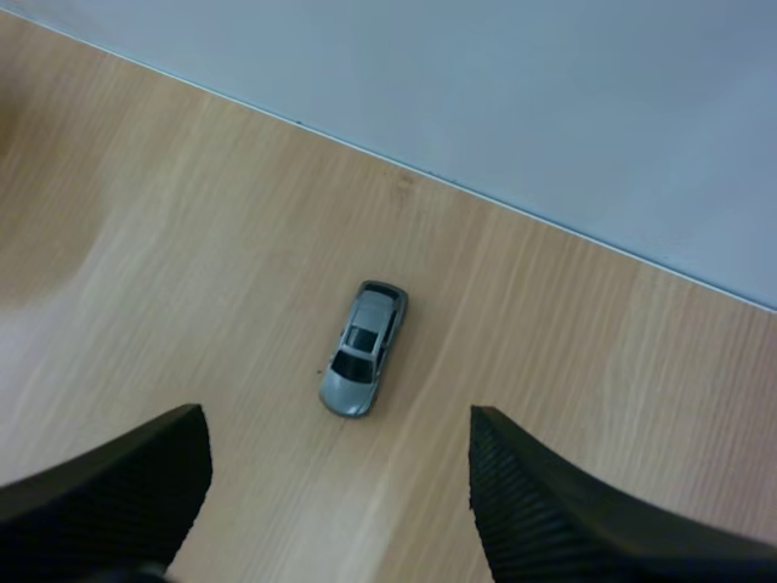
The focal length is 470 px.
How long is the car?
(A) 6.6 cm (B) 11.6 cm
A
